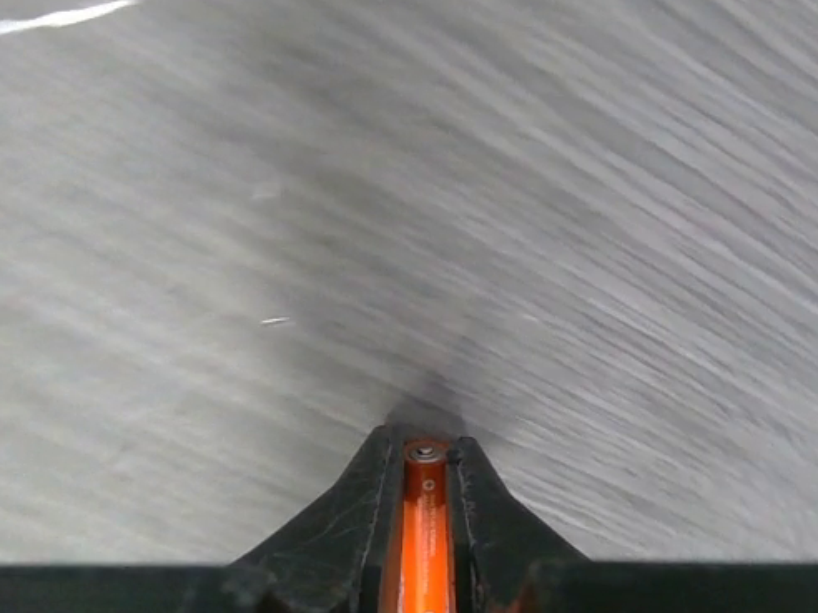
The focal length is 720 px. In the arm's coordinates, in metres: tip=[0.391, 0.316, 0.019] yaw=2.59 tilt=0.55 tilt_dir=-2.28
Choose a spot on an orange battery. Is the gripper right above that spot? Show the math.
Orange battery: at (423, 499)
Where the gripper would land: (424, 444)
Gap right in the image ~ -0.001 m
Gap up in the image ~ -0.006 m
Image right, in the arm's axes = (cos(yaw), sin(yaw)) = (cos(2.59), sin(2.59)) = (-0.852, 0.524)
Image up, in the arm's axes = (-sin(yaw), cos(yaw)) = (-0.524, -0.852)
Move = gap right * image right + gap up * image up = -0.001 * (-0.852, 0.524) + (-0.006) * (-0.524, -0.852) = (0.004, 0.005) m
New position = tip + move = (0.391, 0.316) + (0.004, 0.005) = (0.395, 0.321) m
Distance to move = sqrt(0.004**2 + 0.005**2) = 0.006 m
Lined up (within 0.02 m)? 0.006 < 0.02, so yes
